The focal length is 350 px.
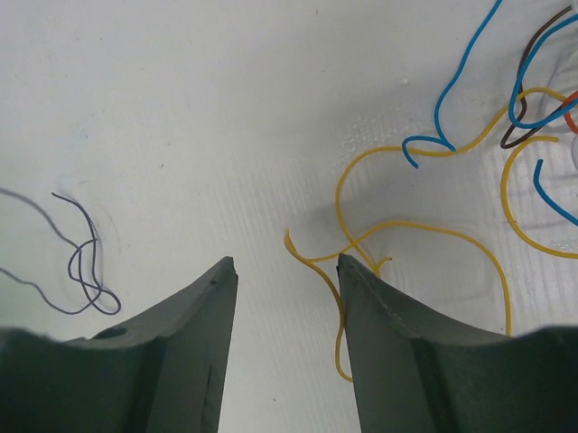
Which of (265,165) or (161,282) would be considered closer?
(265,165)

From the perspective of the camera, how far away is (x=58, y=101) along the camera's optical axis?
27.6cm

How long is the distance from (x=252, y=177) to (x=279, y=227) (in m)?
0.04

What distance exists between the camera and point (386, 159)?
0.18 m

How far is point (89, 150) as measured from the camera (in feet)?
0.89

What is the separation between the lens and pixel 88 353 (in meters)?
0.04

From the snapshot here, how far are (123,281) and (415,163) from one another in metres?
0.24

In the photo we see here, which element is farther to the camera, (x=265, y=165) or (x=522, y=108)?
(x=265, y=165)

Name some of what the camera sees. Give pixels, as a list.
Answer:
- yellow wire (338, 197)

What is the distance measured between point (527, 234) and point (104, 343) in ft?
0.58

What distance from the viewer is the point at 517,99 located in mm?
153

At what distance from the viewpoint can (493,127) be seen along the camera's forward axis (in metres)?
0.16

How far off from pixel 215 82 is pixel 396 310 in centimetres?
18.3

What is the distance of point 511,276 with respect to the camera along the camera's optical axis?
0.555ft

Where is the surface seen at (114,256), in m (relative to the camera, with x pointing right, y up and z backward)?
(-0.141, -0.028, -0.281)

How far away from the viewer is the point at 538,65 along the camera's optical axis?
150 mm

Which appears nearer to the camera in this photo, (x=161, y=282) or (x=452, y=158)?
(x=452, y=158)

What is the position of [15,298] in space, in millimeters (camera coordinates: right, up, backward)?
(-277, -78, -352)
